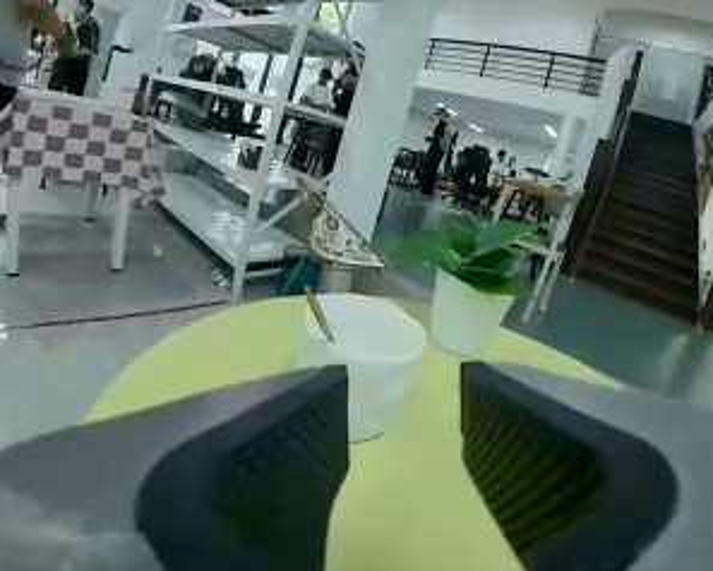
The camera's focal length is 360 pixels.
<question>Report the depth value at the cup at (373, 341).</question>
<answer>approx. 0.31 m</answer>
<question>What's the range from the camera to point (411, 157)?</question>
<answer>approx. 5.85 m</answer>
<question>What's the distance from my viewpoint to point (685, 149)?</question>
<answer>approx. 3.57 m</answer>
